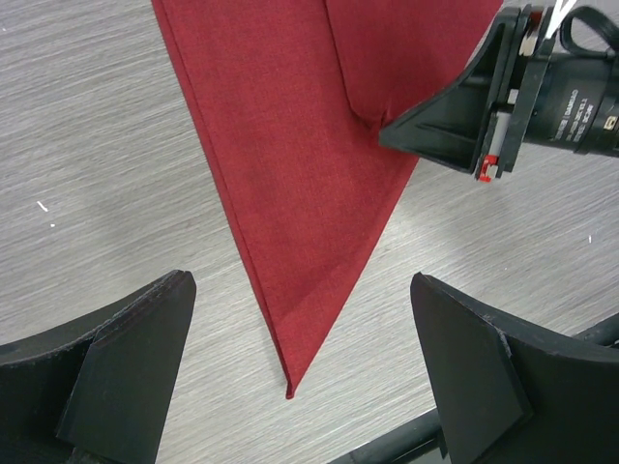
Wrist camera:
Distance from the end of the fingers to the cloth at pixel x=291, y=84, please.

25.5 centimetres

